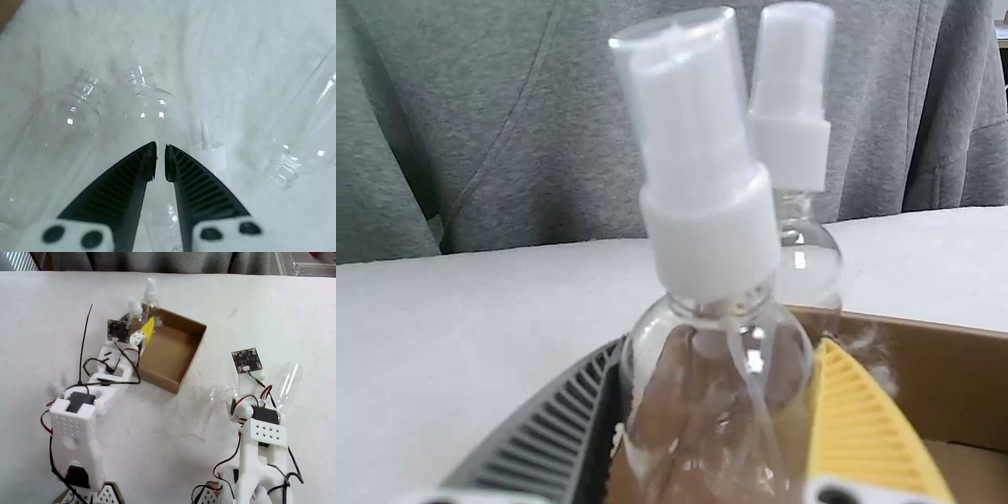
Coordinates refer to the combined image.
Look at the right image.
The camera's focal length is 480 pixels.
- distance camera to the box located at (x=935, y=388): 0.19 m
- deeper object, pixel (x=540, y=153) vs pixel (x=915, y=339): Pixel (x=540, y=153)
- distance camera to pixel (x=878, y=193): 0.39 m
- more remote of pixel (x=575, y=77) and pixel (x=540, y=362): Pixel (x=575, y=77)
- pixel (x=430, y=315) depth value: 0.27 m
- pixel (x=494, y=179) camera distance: 0.34 m
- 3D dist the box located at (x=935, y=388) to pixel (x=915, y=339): 0.02 m
